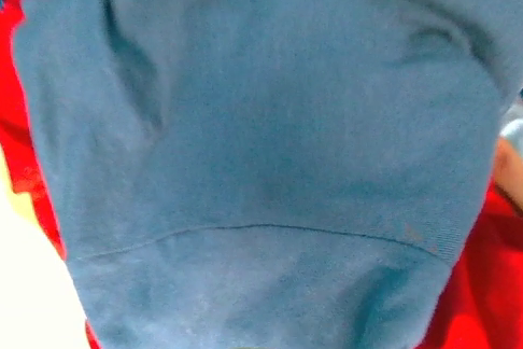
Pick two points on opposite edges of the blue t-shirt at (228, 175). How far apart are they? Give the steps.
Physical size: about 17.2 cm
Edges: (44, 175), (488, 175)
Size in pixels = 488 - 44 = 444 px
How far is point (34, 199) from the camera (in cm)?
21.5
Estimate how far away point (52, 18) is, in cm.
16.6
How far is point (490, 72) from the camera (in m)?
0.150
